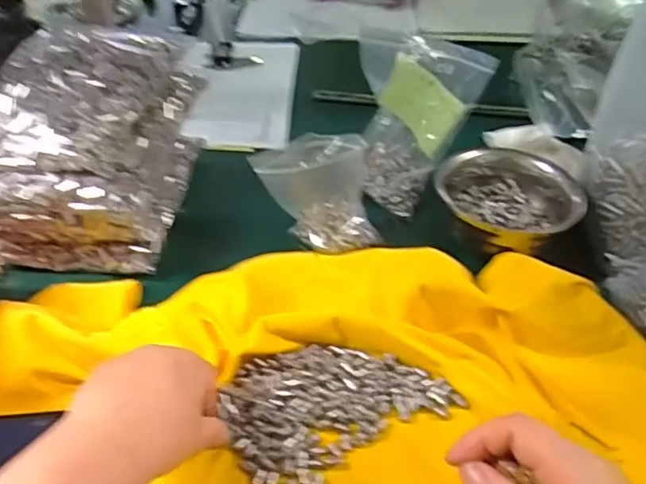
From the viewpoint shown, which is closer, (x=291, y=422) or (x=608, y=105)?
(x=291, y=422)

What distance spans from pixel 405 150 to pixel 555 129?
0.19 meters

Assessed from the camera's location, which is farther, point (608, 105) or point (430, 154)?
point (430, 154)

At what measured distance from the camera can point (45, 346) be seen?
38.4 cm

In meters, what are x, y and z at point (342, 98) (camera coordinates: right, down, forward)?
(0.026, -0.185, 0.708)

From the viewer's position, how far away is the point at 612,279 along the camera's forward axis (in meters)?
0.47

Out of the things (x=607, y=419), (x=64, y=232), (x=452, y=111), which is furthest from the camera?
(x=452, y=111)

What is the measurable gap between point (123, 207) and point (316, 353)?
185 millimetres

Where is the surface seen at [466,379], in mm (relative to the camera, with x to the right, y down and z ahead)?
(105, 101, 405)

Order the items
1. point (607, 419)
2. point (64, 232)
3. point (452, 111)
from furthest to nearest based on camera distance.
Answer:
1. point (452, 111)
2. point (64, 232)
3. point (607, 419)

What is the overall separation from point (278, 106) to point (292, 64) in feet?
0.46

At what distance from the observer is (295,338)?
0.42m

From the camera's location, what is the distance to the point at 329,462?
0.36 m

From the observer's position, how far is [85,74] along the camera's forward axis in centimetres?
47.2

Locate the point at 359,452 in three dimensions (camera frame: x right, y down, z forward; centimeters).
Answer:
(2.4, 14.0, 36.8)

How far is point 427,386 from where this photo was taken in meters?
0.40

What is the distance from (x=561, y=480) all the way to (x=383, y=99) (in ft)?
1.41

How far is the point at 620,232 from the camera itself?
48.1 centimetres

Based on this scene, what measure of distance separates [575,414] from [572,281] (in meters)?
0.10

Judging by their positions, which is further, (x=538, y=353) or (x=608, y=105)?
(x=608, y=105)

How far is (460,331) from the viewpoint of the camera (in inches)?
17.85

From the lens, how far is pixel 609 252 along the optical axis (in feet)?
1.66

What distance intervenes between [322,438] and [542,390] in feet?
0.55
